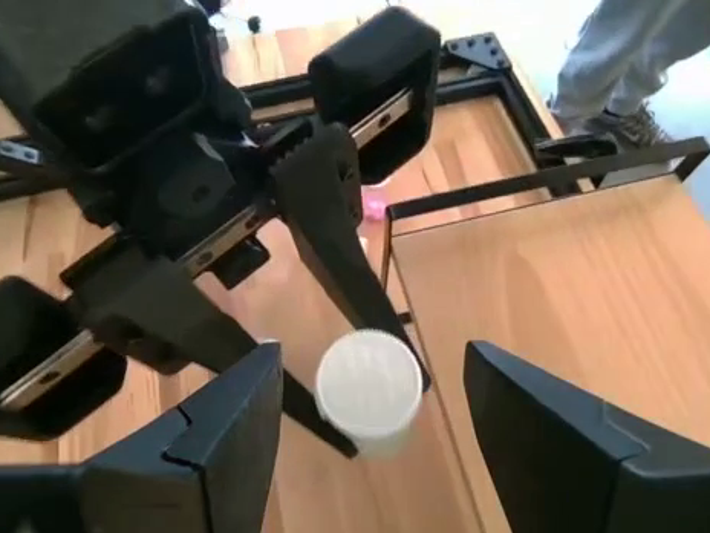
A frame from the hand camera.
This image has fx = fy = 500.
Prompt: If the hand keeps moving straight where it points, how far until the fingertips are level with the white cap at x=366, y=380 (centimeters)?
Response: About 0.7 cm.

